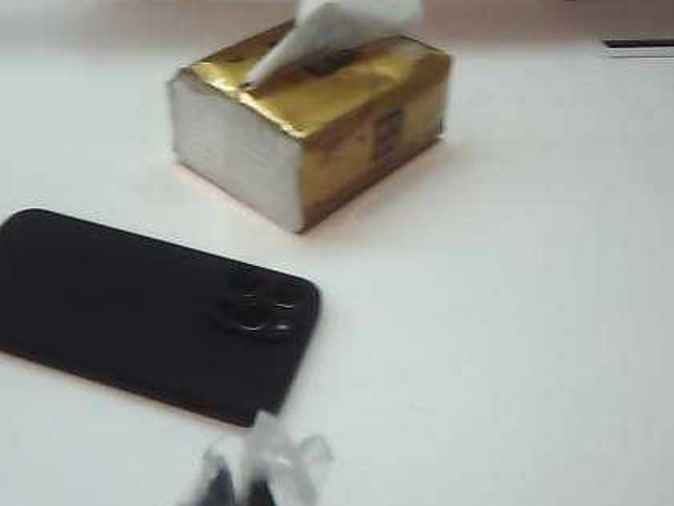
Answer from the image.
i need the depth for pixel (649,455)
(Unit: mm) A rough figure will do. 293
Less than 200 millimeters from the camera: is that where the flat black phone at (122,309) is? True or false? False
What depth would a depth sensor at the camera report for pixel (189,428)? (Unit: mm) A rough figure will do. 285
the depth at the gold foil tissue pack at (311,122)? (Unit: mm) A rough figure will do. 349
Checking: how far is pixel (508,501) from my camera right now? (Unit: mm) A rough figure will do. 273
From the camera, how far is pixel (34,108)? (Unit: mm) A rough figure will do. 451
